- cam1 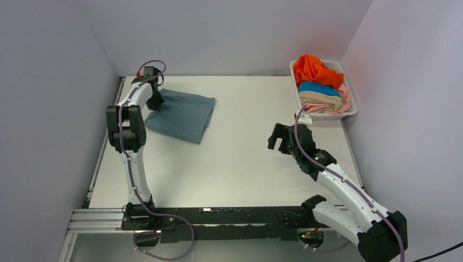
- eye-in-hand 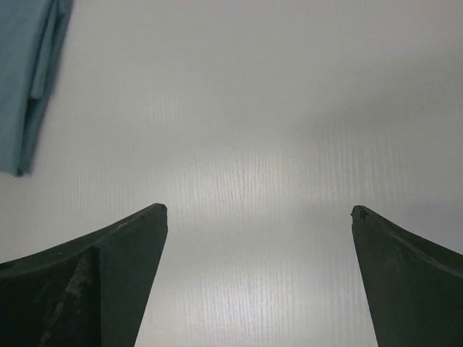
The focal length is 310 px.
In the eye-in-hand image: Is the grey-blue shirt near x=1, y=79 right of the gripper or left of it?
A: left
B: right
A: left
